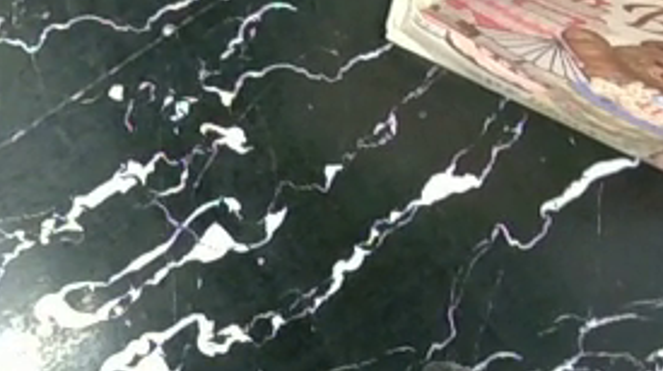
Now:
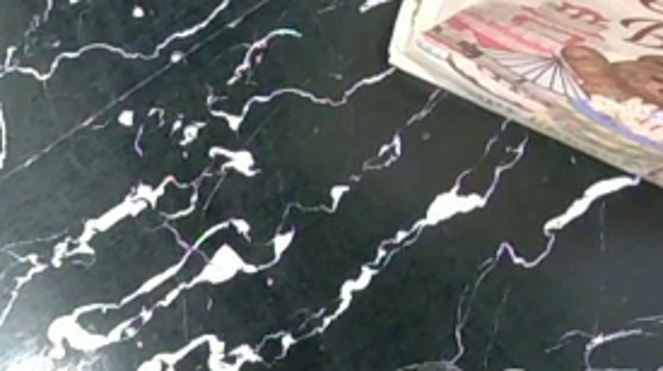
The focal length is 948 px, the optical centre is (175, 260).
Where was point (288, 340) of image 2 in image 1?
[278, 321]
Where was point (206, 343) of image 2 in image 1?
[195, 322]
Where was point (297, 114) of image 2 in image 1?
[291, 90]
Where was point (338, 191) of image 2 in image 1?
[332, 170]
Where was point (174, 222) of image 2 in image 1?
[164, 200]
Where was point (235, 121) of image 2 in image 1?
[227, 97]
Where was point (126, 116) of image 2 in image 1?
[116, 91]
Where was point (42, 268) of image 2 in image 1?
[29, 245]
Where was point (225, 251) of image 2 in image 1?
[215, 230]
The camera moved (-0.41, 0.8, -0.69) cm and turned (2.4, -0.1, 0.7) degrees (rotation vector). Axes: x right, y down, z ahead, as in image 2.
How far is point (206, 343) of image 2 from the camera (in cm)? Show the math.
Same point in image 1: (195, 322)
Lens distortion: small
Corrected for the turn = (195, 322) rotated by (-2.4, 0.1, -0.7) degrees = (198, 362)
Disparity in y = 362 − 343 = 19 px
Pixels from centre = 362 − 260 = 102 px
Depth = (focal length × move down − pixels from centre × move ahead) / disparity = (948 × 0.8 − 102 × (-0.69)) / 19 = (758.4 − (-70.38)) / 19 = 828.78 / 19 = 43.6 cm
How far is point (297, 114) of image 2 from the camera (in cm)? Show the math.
Same point in image 1: (291, 90)
Lens distortion: small
Corrected for the turn = (291, 90) rotated by (-2.4, 0.1, -0.7) degrees = (290, 129)
Disparity in y = 129 − 114 = 15 px
Pixels from centre = 129 − 260 = -131 px
Depth = (focal length × move down − pixels from centre × move ahead) / disparity = (948 × 0.8 − (-131) × (-0.69)) / 15 = (758.4 − 90.39) / 15 = 668.01 / 15 = 44.5 cm
